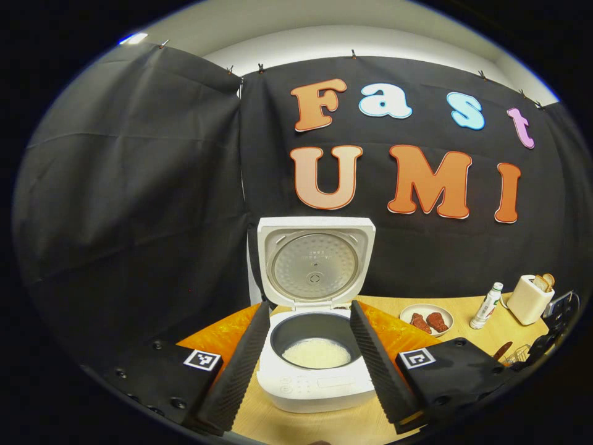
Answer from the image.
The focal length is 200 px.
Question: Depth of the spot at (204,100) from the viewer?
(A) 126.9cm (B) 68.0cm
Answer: B

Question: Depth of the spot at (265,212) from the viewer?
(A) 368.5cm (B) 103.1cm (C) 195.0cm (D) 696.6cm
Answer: B

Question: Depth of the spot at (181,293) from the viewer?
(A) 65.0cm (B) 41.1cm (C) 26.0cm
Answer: A

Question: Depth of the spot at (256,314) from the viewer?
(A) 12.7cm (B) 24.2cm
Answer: A

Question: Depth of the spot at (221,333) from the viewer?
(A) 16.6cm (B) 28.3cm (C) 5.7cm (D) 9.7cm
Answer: D

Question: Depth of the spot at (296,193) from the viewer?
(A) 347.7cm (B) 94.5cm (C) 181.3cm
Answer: B

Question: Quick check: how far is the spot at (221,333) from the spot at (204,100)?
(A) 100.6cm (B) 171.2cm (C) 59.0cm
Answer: A

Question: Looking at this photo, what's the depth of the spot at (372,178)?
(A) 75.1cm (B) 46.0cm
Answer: A

